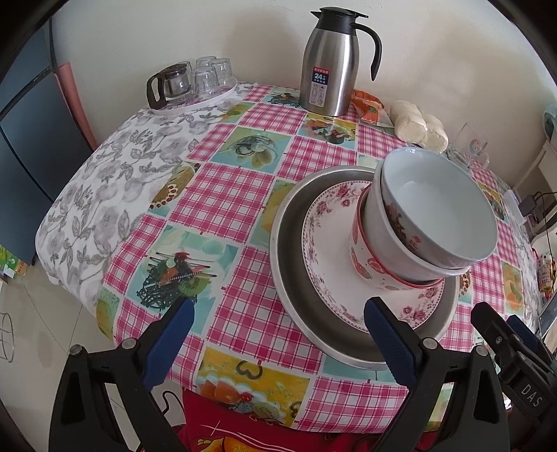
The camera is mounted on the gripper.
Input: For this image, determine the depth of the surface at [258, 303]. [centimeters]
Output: 22.5
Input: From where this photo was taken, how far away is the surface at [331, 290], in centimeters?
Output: 19.8
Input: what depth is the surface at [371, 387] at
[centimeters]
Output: 17.7
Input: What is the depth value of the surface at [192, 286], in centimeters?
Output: 22.9
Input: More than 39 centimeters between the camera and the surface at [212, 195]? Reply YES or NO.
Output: NO.
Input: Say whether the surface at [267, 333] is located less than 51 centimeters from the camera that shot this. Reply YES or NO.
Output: YES.
